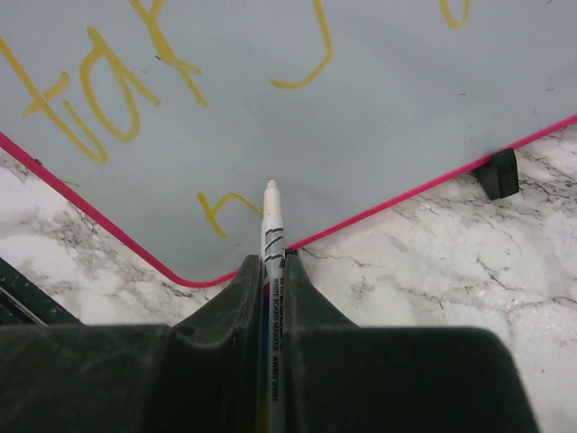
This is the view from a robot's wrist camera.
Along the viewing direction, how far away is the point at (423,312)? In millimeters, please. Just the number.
240
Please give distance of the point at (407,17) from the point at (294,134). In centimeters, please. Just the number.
7.6
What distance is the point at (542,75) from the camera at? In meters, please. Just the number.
0.197
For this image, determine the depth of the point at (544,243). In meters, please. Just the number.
0.232
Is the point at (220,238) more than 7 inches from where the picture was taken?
yes
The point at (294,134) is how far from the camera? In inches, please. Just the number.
7.5
